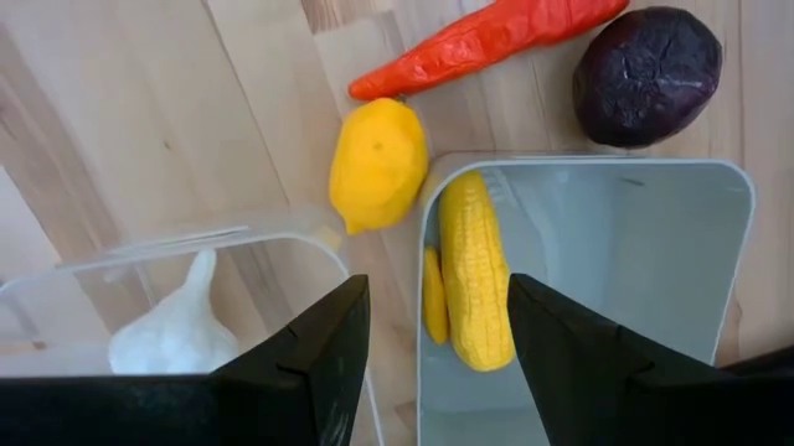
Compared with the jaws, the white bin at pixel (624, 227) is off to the right.
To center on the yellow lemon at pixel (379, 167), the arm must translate left.
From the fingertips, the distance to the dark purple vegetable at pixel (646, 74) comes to fourteen centimetres.
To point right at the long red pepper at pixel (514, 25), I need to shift four centimetres right and eight centimetres up.
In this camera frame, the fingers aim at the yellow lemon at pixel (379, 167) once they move up.
